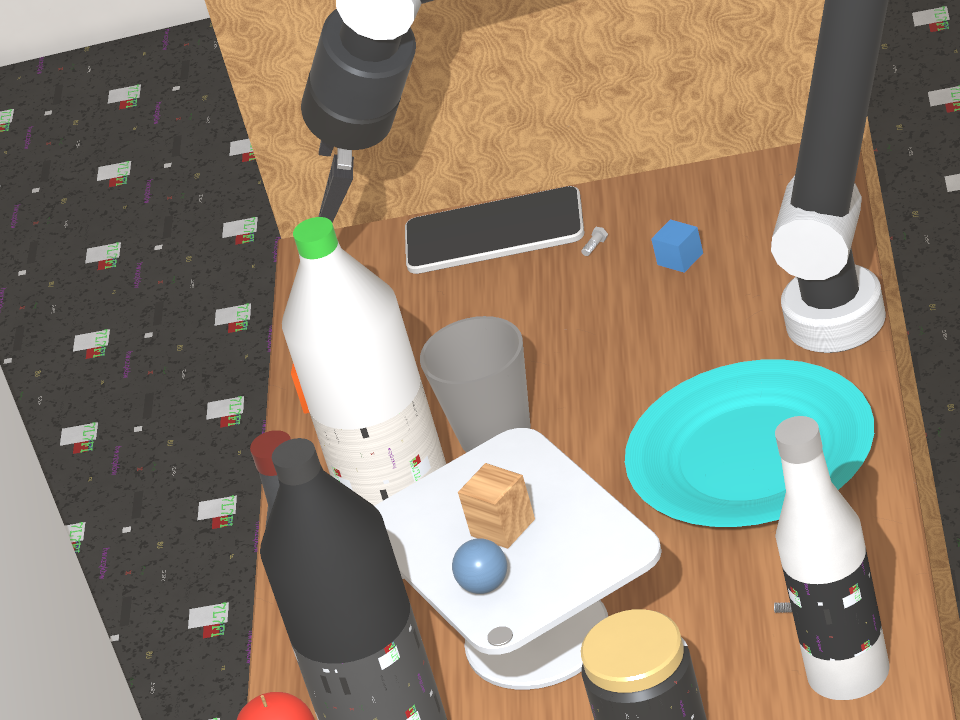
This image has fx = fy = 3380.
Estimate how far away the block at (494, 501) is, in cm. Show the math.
Physical span ≈ 6.2 cm
Endpoints: (484, 464), (508, 546)
Apparent span = √((508 − 484)² + (546 − 464)²) = 85 px
Distance from the camera = focal length × physical span / apparent span = 3380 × 6.2 / 85 = 246.5 cm
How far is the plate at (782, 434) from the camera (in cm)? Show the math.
Physical span ≈ 19.6 cm
Endpoints: (627, 473), (871, 412)
Apparent span = √((871 − 627)² + (473 − 412)²) = 252 px
Distance from the camera = focal length × physical span / apparent span = 3380 × 19.6 / 252 = 262.9 cm
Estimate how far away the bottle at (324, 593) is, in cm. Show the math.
Physical span ≈ 8.6 cm
Endpoints: (279, 608), (398, 569)
Apparent span = √((398 − 279)² + (608 − 569)²) = 125 px
Distance from the camera = focal length × physical span / apparent span = 3380 × 8.6 / 125 = 232.5 cm
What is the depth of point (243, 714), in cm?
247.0
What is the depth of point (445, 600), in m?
2.431
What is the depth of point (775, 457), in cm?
263.3
